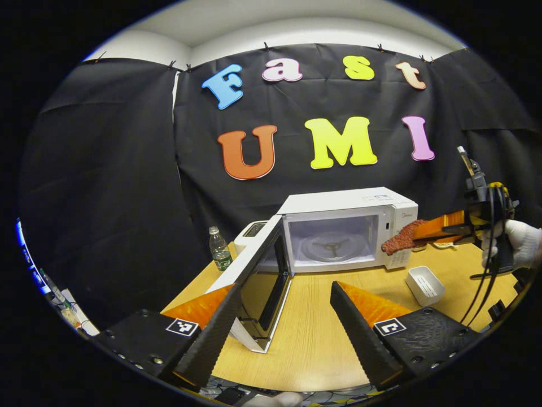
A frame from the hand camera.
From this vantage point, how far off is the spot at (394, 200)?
42.2 centimetres
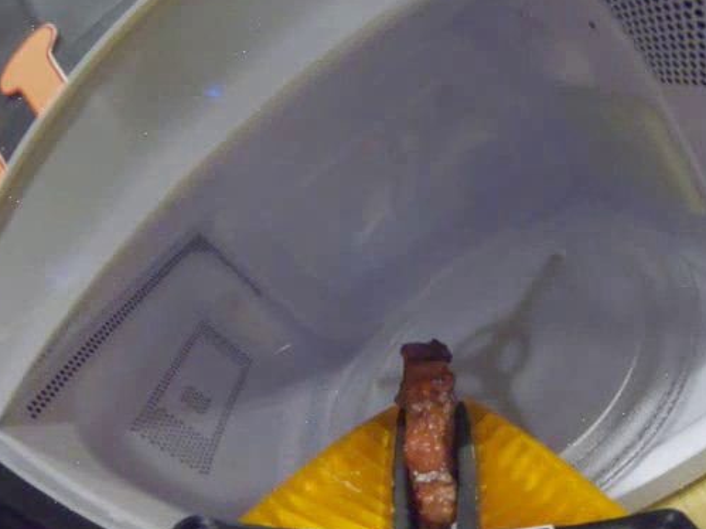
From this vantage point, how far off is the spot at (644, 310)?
19.6 centimetres
